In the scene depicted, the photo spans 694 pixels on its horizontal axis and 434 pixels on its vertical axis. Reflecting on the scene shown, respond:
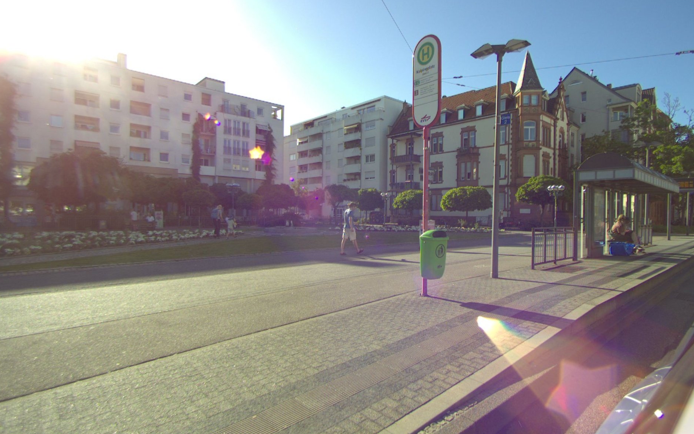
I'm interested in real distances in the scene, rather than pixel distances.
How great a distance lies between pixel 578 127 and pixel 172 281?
59041mm

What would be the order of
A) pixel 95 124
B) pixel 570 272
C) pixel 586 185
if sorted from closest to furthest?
pixel 570 272
pixel 586 185
pixel 95 124

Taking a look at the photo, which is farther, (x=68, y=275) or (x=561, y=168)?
(x=561, y=168)

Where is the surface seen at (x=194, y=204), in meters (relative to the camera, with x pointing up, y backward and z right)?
(1.06, -32.10, -13.41)

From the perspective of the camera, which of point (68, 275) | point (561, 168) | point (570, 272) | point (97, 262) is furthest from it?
point (561, 168)

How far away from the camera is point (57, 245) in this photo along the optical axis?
1223 cm

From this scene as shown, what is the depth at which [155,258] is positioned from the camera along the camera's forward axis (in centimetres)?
1092

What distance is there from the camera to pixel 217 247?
46.7 ft

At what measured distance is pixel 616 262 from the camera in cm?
933

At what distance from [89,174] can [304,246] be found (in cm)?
1793

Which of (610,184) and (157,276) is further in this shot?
(610,184)

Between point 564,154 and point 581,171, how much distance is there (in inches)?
1704

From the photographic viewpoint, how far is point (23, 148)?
38.8 metres

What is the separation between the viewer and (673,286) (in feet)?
24.4

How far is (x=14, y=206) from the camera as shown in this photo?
40106 mm

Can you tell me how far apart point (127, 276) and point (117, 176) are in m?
21.3

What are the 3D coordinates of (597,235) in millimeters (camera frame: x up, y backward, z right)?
(-564, -11480, 7756)

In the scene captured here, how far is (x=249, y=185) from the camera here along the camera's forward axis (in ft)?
186

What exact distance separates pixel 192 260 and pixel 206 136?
4708cm

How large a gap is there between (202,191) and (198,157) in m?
20.7

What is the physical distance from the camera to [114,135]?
4431 centimetres

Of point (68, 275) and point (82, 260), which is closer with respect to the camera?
point (68, 275)

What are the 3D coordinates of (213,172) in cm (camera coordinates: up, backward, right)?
(605, -5196, -1903)
